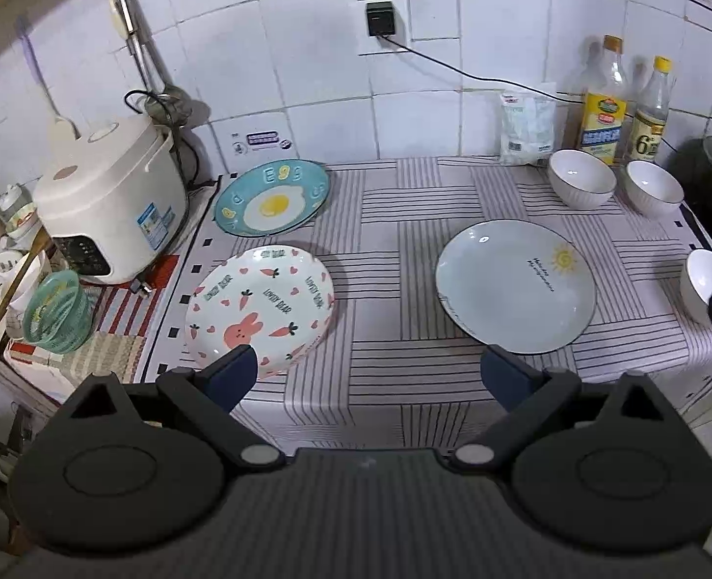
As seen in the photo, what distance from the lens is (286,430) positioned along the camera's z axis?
417 millimetres

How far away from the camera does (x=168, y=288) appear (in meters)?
0.504

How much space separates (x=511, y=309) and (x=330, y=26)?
1.560 feet

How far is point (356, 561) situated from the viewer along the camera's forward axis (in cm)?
4.0

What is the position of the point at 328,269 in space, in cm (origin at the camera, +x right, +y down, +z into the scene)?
(-3.6, -2.7, 48.4)

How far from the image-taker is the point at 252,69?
509mm

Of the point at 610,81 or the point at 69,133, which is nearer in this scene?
the point at 610,81

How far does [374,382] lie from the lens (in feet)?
1.245

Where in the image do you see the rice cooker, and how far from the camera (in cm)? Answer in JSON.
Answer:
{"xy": [108, 206], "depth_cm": 41.8}

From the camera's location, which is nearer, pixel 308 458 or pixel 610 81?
pixel 308 458

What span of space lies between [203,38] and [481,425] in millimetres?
691

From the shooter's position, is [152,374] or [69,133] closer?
[152,374]

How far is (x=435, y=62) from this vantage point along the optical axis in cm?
48.5

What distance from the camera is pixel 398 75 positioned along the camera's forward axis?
512 millimetres

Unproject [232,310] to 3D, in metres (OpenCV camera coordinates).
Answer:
(-0.160, 0.028, 0.458)

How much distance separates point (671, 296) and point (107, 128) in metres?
0.938

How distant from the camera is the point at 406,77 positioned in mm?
513

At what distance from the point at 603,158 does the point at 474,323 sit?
0.403 m
